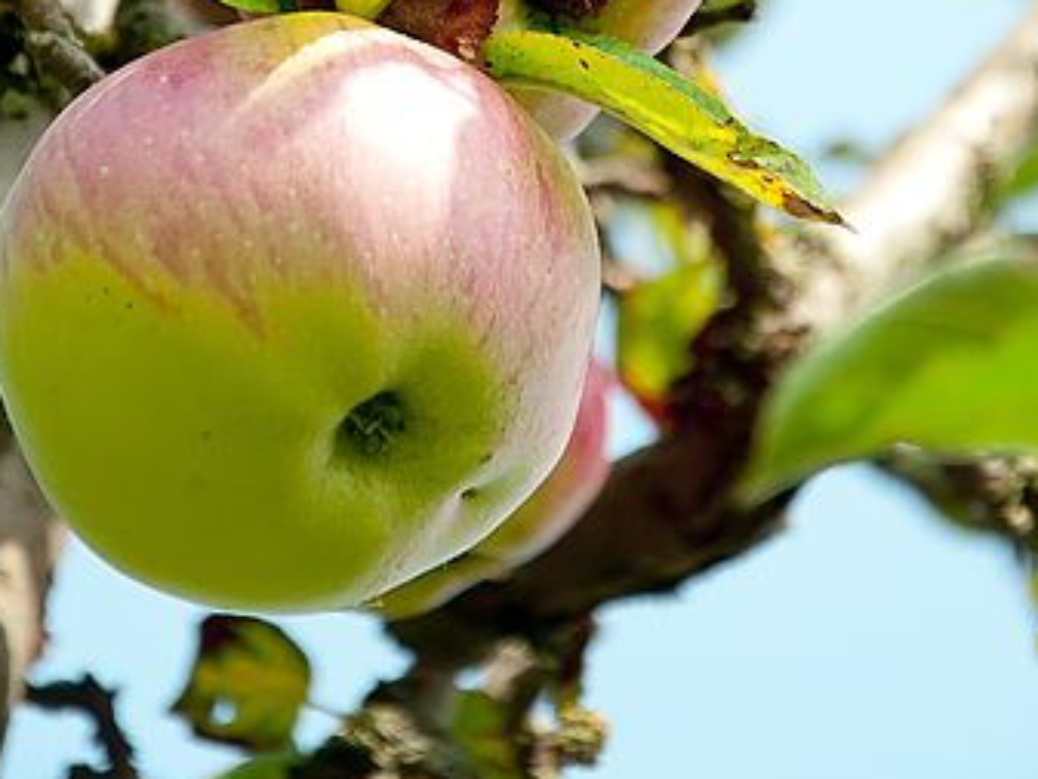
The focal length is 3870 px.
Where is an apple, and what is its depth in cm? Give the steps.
Position in the image: (294, 309)
Endpoints: (10, 420), (583, 198)
Size in the image = √((583 − 10)² + (420 − 198)²) = 615 px
Physical size ≈ 7.7 cm
Distance from the camera = focal length × physical size / size in the image = 3870 × 7.7 / 615 = 48.5 cm
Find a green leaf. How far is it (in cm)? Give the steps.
Position in the image: (660, 112)
Endpoints: (503, 32), (839, 217)
Size in the image = √((839 − 503)² + (217 − 32)²) = 384 px
Physical size ≈ 5.0 cm
Distance from the camera = focal length × physical size / size in the image = 3870 × 5.0 / 384 = 50.4 cm
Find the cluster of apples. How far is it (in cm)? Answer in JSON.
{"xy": [346, 167], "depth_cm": 48.0}
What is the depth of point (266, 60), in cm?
49.4
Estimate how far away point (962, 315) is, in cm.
39.9
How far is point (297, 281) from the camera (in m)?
0.475
